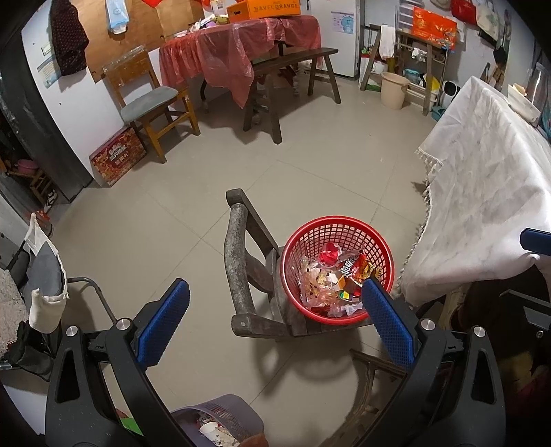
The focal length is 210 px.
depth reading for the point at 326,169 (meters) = 1.096
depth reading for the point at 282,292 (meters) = 0.477
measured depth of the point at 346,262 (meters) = 0.409
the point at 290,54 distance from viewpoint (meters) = 1.143
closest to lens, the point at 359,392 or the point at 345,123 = point at 359,392
